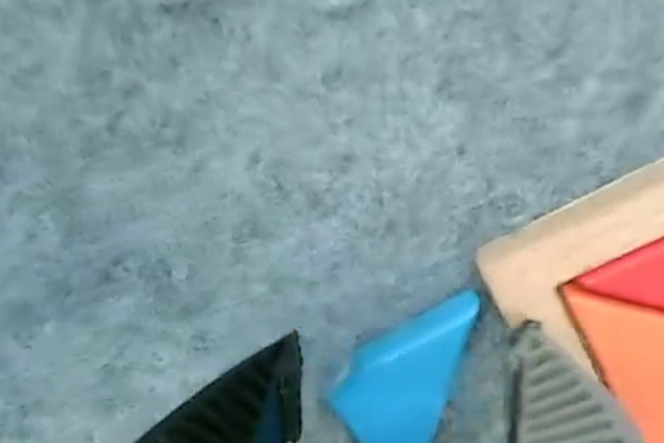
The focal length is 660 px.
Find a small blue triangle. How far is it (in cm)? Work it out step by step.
Position in the image: (392, 396)
Opposite edges: (350, 365), (448, 398)
Span in pixels = √((448 − 350)² + (398 − 365)²) = 103 px
Actual span ≈ 1.9 cm
Depth = focal length × actual span / span in pixels = 660 × 1.9 / 103 = 12.2 cm
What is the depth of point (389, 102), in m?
0.106
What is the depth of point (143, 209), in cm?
11.3
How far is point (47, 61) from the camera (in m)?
0.103
